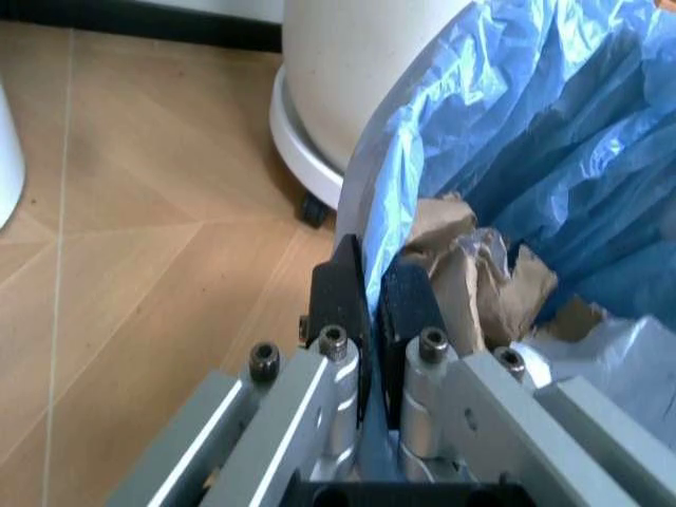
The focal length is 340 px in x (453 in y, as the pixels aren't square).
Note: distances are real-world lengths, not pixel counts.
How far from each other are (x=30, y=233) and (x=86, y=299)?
0.118 metres

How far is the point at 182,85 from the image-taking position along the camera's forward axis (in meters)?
0.739

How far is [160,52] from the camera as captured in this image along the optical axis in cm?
76.6

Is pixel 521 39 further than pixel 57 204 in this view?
No

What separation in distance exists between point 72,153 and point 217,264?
0.286m

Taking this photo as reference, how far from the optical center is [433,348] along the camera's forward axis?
84mm

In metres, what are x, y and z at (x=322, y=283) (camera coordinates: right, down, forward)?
(-0.004, 0.006, 0.103)

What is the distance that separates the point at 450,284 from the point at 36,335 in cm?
50.9

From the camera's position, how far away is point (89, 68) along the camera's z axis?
673 mm

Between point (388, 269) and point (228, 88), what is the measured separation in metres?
0.779

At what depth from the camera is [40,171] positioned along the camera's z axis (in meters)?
0.532

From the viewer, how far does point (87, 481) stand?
37.4 centimetres

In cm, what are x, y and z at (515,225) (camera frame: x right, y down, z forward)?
(10.4, -1.3, 19.5)

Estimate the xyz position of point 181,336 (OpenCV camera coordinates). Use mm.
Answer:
(-220, 86, 482)

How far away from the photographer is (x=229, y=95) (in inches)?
30.41

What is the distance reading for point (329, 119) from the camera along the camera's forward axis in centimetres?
53.9

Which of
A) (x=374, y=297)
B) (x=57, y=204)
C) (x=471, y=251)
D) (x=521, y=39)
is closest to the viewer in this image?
(x=374, y=297)

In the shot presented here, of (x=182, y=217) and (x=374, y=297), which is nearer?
(x=374, y=297)

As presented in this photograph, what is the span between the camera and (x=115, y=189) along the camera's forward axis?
560 millimetres

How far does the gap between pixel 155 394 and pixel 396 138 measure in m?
0.446

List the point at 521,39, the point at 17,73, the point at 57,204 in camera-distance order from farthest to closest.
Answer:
the point at 17,73 → the point at 57,204 → the point at 521,39

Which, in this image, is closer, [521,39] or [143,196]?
[521,39]

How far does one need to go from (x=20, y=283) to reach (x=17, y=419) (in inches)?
5.61
